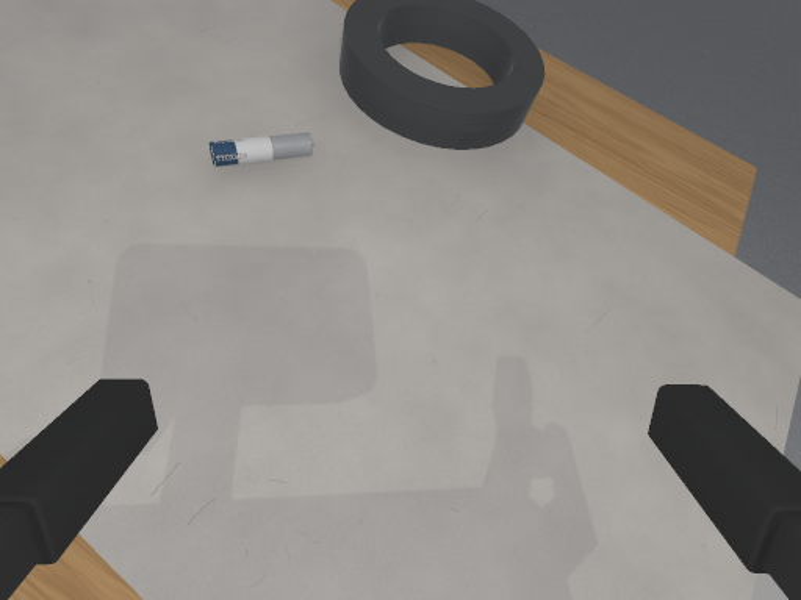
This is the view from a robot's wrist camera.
end-effector offset to the roll of tape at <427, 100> (inches; positive means right and down and forward)	[0.4, -2.4, 6.5]
fingertip-nearest of the spot at <108, 513>, the spot at <470, 114>	spot at <108, 513>
forward reach from the jaw tips to the battery (inches)	5.4
axial distance tip to the spot at <507, 330> (inches)	3.8
